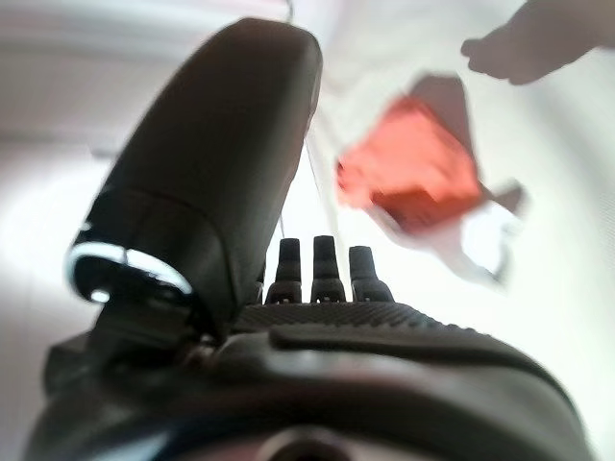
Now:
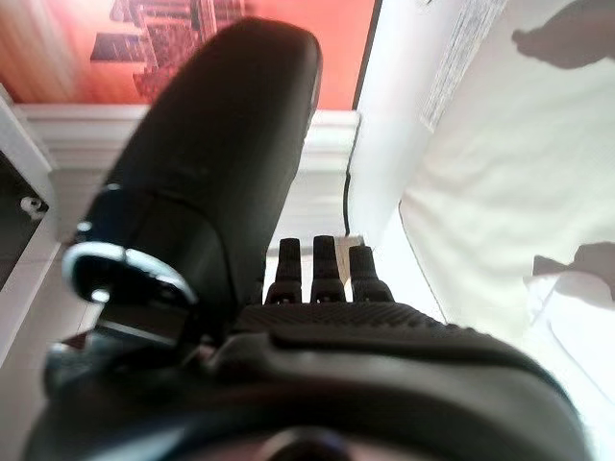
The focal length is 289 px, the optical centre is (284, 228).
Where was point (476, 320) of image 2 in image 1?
[333, 189]
